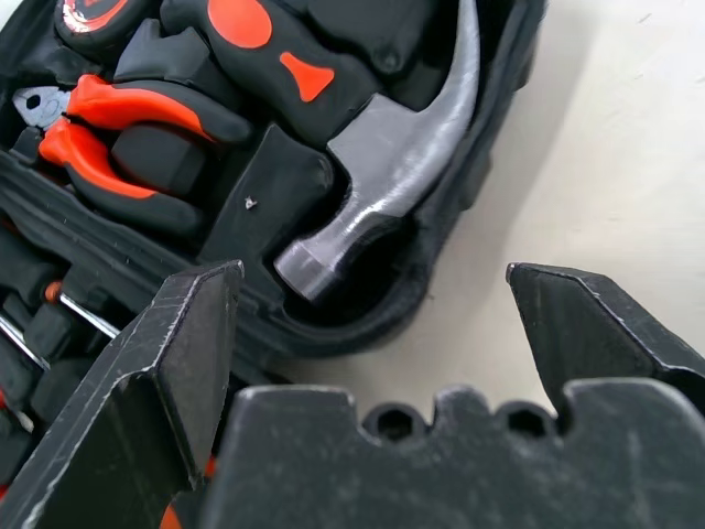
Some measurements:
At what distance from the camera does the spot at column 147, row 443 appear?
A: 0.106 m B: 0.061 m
B

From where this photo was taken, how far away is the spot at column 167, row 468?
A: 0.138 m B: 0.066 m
B

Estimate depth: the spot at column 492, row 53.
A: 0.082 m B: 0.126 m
B

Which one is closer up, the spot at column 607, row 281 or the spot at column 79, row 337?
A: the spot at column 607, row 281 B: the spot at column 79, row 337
A

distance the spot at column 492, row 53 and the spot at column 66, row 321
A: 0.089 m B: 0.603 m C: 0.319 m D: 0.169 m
D

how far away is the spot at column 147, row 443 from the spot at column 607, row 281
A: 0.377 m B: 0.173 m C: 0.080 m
C

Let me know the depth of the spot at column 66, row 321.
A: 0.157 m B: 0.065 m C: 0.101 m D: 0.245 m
A

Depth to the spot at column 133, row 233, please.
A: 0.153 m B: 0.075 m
A

